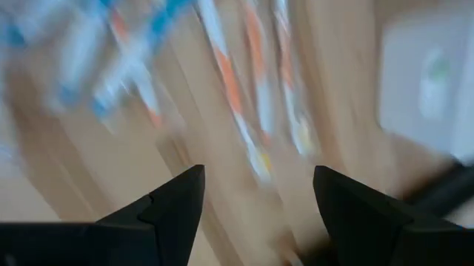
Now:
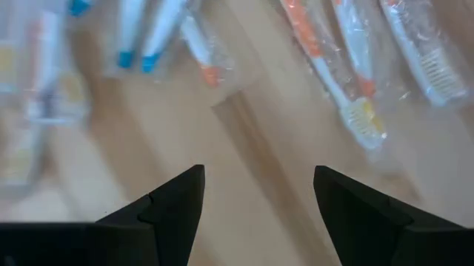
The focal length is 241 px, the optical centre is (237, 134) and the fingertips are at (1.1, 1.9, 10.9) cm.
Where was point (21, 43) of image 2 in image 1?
out of view
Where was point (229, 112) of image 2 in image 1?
[169, 151]
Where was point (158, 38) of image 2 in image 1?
[111, 83]
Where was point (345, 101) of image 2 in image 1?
[252, 147]
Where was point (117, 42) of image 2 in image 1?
[63, 80]
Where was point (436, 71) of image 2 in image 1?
[303, 134]
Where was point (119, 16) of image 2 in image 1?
[66, 55]
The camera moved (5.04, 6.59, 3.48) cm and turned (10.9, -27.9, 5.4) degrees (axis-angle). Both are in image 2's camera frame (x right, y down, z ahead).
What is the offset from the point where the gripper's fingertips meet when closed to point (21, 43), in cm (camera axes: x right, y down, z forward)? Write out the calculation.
Match in image 1: out of view, so can't triangulate
Depth ≈ 15.2 cm
Right of the camera = (x - centre x) · depth / focal length = (21 - 237) · 15.2 / 241 = -13.6 cm
Down from the camera = (y - centre y) · depth / focal length = (43 - 134) · 15.2 / 241 = -5.7 cm
Offset = (right, down, depth) - fingertips = (-13.6, -5.7, 15.2) - (1.1, 1.9, 10.9) = (-14.7, -7.6, 4.3) cm
Would closing now pinch that exact spot? no
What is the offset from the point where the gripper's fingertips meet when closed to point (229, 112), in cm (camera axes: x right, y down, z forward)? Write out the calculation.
Match in image 1: (169, 151)
Lens distortion: small
Without the rotation = (169, 151) rotated by (-10.9, 27.9, -5.4) degrees = (293, 199)
Disparity in y = 199 - 112 = 87 px
Pixels from centre = 199 - 134 = 65 px
Depth = (focal length · move down - pixels from centre · move ahead) / disparity = (241 · 6.59 - 65 · 3.48) / 87 = (1588.19 - 226.2) / 87 = 1361.99 / 87 = 15.7 cm
Right of the camera = (x - centre x) · depth / focal length = (229 - 237) · 15.7 / 241 = -0.5 cm
Down from the camera = (y - centre y) · depth / focal length = (112 - 134) · 15.7 / 241 = -1.4 cm
Offset = (right, down, depth) - fingertips = (-0.5, -1.4, 15.7) - (1.1, 1.9, 10.9) = (-1.6, -3.3, 4.8) cm
Would closing now pinch that exact spot? no
